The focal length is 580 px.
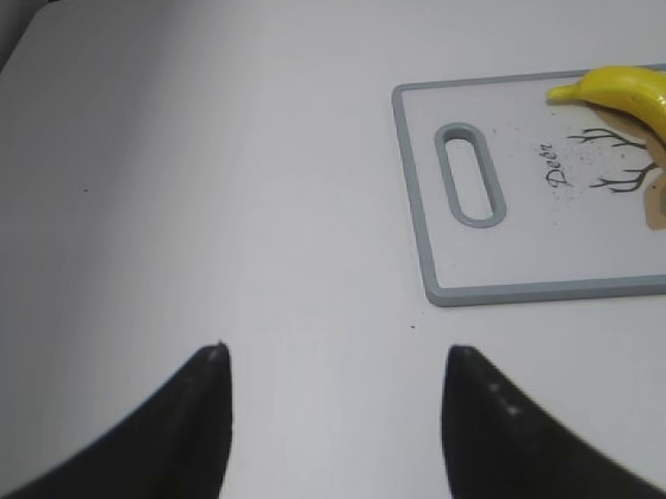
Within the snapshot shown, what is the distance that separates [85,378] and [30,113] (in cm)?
28.9

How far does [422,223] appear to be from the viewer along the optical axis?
1.382ft

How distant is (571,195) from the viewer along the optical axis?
0.428 metres

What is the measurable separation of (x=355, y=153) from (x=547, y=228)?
160 mm

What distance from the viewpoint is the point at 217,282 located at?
1.324 ft

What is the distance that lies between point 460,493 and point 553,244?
323 millimetres

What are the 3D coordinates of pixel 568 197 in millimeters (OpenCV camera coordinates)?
(171, -38, 427)

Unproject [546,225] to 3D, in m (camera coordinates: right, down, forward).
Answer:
(0.149, -0.017, 0.412)

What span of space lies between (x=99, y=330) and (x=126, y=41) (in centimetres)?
34.5

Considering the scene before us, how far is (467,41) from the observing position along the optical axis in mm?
562

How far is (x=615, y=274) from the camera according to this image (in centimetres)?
38.6

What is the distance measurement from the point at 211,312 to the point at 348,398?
0.357 ft

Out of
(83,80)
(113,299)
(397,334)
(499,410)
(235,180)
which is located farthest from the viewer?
(83,80)

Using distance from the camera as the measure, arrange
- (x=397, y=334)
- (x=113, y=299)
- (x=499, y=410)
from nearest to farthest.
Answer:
(x=499, y=410)
(x=397, y=334)
(x=113, y=299)

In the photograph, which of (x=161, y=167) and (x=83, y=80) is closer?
(x=161, y=167)

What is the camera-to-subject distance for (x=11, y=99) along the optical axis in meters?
0.544

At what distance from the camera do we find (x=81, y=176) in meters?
0.475

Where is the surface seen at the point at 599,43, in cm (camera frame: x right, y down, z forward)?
(24.8, -19.2, 54.7)

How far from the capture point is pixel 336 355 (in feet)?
1.201

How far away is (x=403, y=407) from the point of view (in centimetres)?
34.3

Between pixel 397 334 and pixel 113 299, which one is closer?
pixel 397 334

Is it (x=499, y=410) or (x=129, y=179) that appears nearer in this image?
(x=499, y=410)

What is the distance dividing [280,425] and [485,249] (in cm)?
18.0
